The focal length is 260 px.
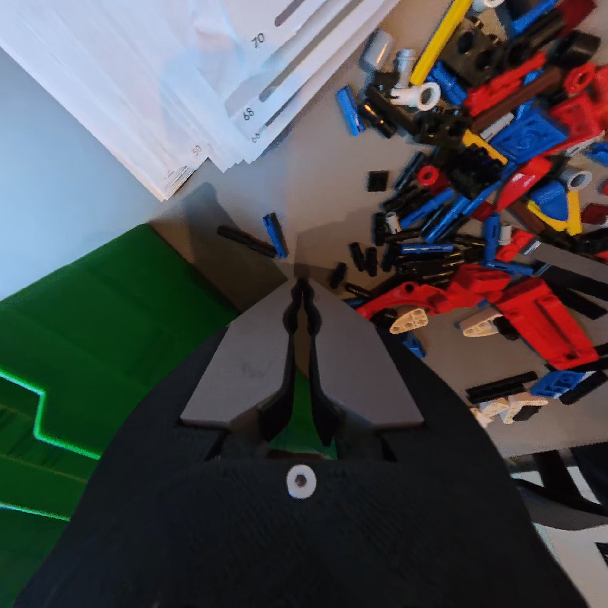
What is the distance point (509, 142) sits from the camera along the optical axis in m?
0.097

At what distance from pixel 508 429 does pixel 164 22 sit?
1.202 feet

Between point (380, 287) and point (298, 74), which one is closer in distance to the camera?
point (298, 74)

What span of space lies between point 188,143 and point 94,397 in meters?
0.100

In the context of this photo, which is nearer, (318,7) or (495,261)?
(318,7)

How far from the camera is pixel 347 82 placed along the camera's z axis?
0.307 feet

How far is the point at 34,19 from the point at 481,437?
18.9 cm

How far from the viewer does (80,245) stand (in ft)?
0.502

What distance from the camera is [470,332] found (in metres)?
0.160

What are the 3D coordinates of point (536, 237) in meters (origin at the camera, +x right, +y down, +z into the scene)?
(0.112, -0.032, 0.123)

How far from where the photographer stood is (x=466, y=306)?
152 millimetres

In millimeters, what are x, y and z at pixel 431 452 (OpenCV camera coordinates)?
(29, 34, 58)

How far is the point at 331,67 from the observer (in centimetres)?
8.0

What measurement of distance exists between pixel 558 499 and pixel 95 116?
0.640 meters

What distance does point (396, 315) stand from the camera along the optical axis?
0.522 ft

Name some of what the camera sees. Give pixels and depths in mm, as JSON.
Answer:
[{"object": "blue pin", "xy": [275, 235], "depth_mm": 131}, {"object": "black axle", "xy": [246, 241], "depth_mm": 135}]

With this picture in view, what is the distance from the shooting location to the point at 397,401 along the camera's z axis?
0.069 metres

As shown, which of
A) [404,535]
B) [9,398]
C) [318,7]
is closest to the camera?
[404,535]
